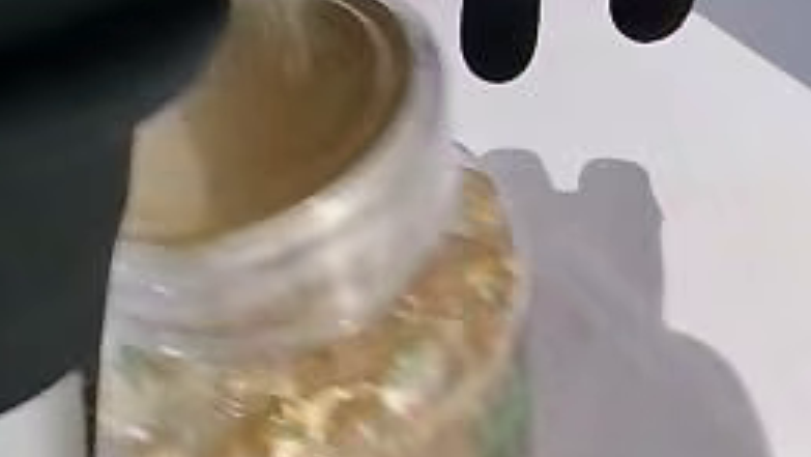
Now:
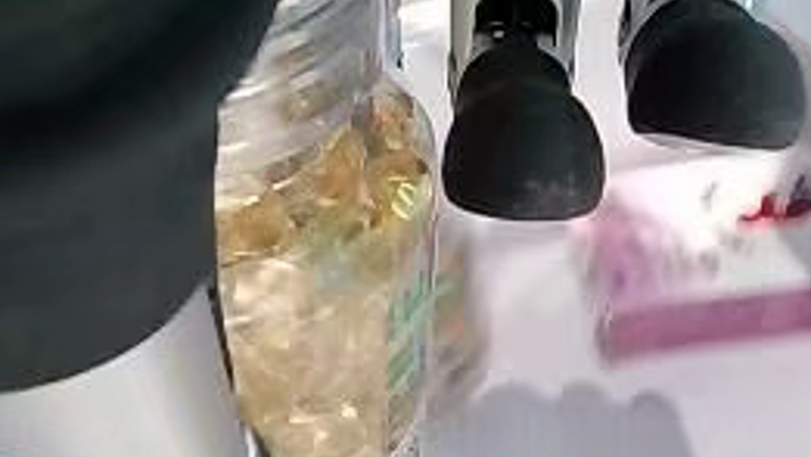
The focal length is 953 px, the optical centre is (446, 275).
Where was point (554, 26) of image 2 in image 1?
moved
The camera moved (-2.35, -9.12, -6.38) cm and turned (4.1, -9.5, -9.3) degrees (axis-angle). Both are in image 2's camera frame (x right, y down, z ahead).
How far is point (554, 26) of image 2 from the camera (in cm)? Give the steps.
In image 1: it moved, so can't triangulate
Depth by eye ≈ 13.1 cm
